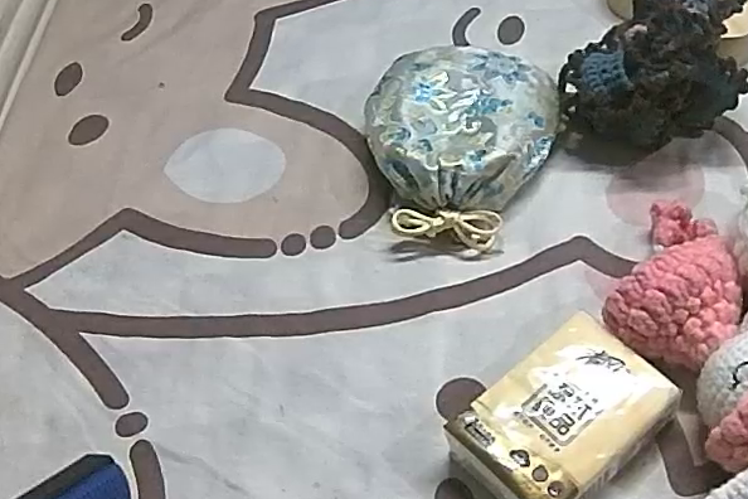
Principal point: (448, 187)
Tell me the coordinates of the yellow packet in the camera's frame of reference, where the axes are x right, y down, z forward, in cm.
(4.6, 6.4, 33.7)
